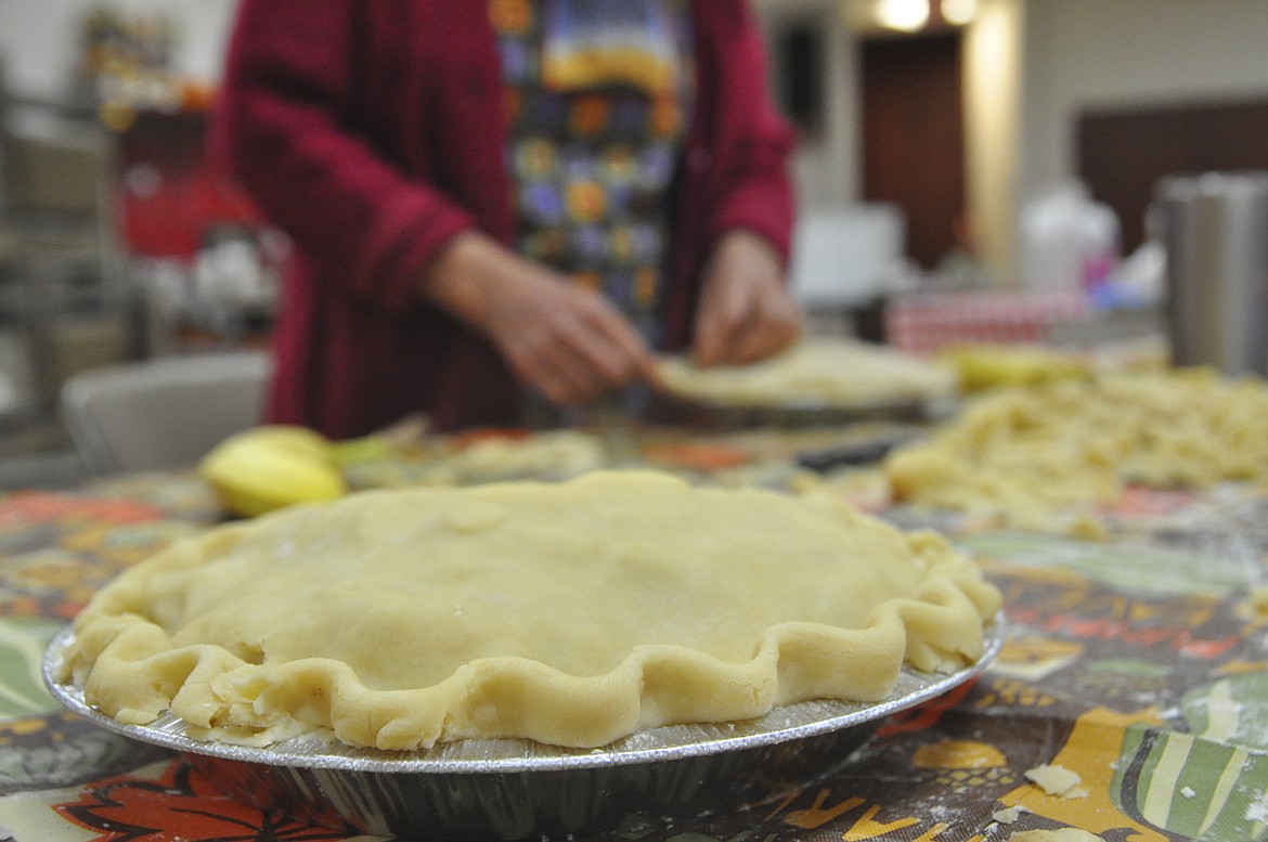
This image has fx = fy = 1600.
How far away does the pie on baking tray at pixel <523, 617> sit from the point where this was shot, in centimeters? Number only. 38.8
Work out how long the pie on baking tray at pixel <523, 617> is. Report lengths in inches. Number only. 9.1
